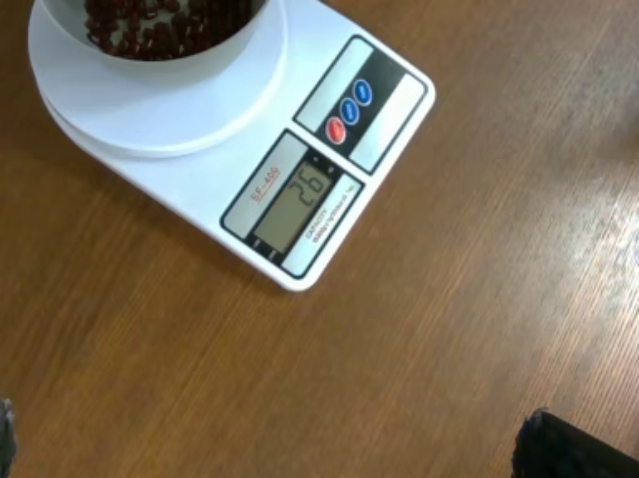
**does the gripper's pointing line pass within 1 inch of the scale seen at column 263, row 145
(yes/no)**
yes

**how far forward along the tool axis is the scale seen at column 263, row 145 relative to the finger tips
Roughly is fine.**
approx. 9 inches

